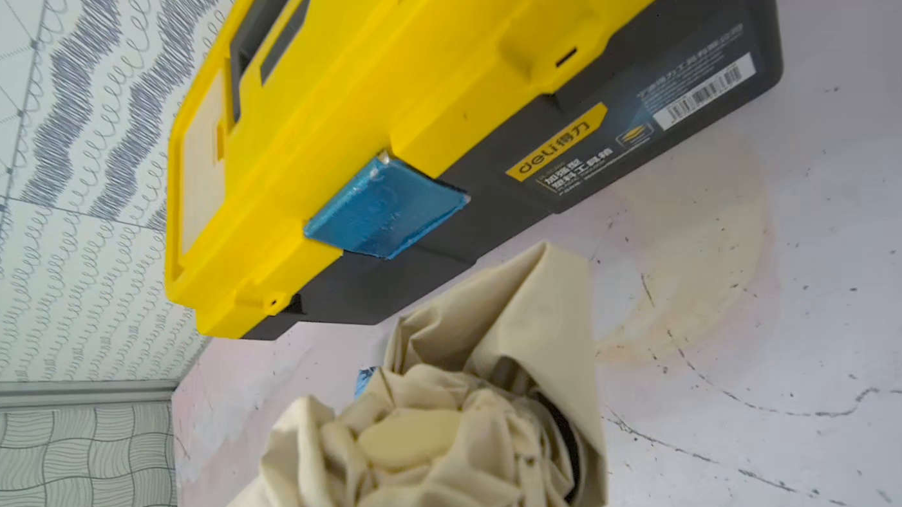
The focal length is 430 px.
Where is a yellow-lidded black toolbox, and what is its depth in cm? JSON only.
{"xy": [452, 64], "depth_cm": 15.2}
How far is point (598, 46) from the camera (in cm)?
14.2
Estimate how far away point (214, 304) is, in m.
0.279
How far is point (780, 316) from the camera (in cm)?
20.5
